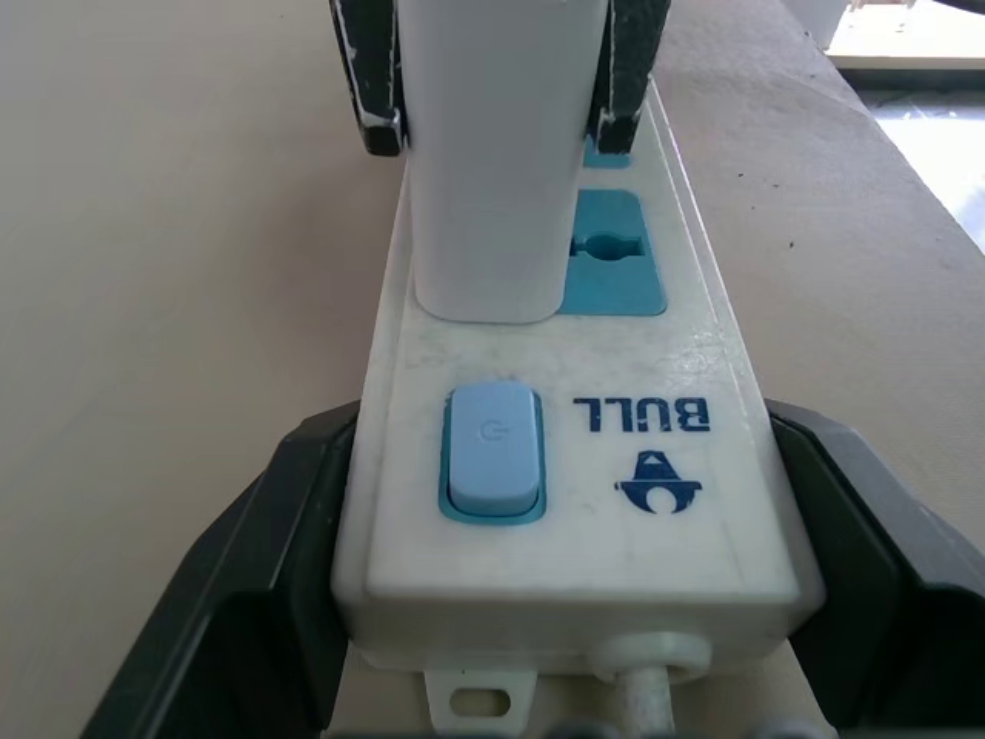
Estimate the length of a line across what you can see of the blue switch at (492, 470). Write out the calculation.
Actual size: about 1.9 cm
Edge pixels: (492, 381), (492, 524)
Size in the image = 524 - 381 = 143 px
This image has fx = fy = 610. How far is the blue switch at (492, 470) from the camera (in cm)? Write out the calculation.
Distance from the camera = focal length * actual size / size in the image = 610 * 1.9 / 143 = 8.1 cm
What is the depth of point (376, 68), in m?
0.07
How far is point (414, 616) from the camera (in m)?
0.07
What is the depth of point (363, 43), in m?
0.07
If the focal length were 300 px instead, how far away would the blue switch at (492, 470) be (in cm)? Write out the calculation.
Distance from the camera = focal length * actual size / size in the image = 300 * 1.9 / 143 = 4.0 cm
